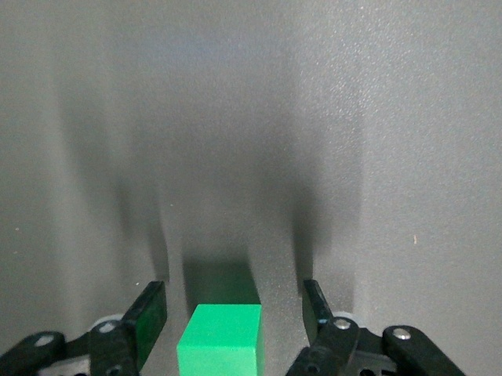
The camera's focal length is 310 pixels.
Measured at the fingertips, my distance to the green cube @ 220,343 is 1.4 inches.
